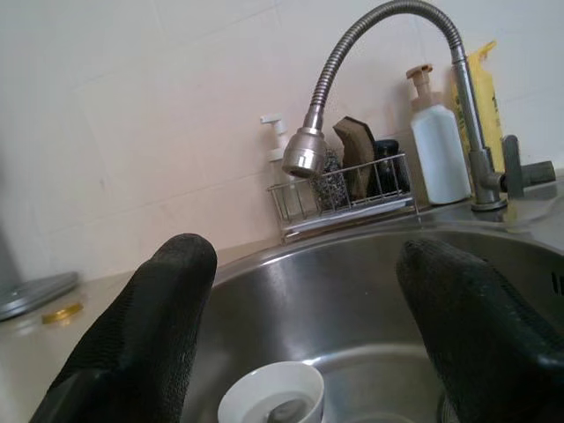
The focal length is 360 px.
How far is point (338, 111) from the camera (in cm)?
55.0
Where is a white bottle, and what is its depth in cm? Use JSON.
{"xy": [438, 150], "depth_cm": 47.2}
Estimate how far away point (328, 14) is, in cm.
52.6
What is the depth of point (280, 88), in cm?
56.2
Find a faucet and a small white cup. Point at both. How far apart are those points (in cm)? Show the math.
Faucet: pixel (333, 63), depth ~ 35.1 cm
Small white cup: pixel (270, 404), depth ~ 42.1 cm
Difference across the image ~ 37.6 cm
Depth difference = 42.1 - 35.1 = 7.0 cm
Total distance = sqrt(difference across the image**2 + depth difference**2) = sqrt(37.6**2 + 7.0**2) = 38.2 cm
